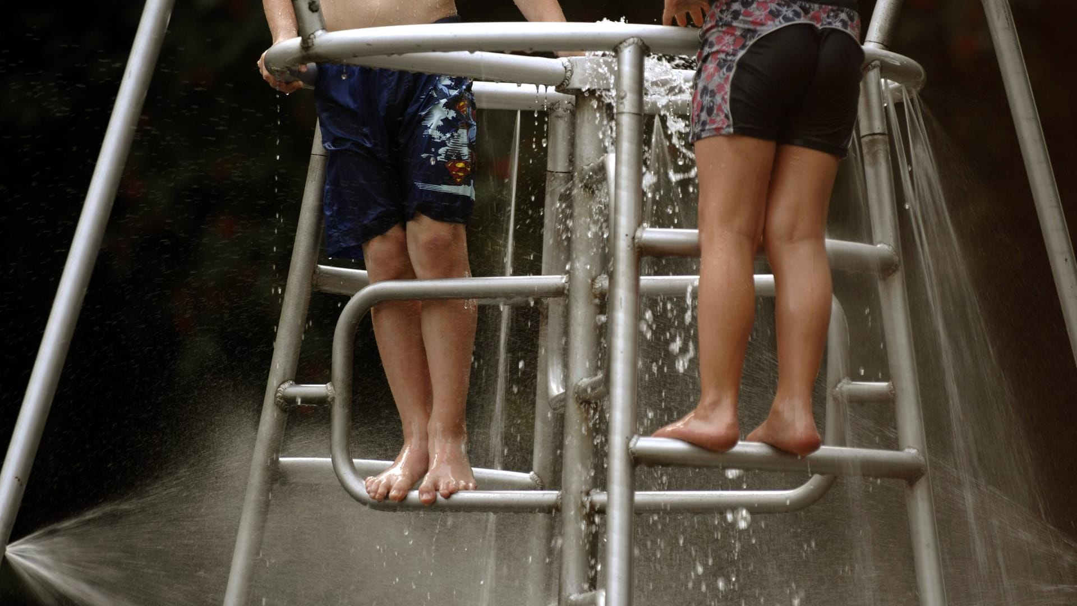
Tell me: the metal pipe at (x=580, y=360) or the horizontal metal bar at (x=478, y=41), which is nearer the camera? Should be the horizontal metal bar.
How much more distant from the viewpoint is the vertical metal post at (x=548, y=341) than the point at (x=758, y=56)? 0.76 metres, approximately.
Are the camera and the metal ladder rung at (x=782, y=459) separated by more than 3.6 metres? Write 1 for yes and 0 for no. 0
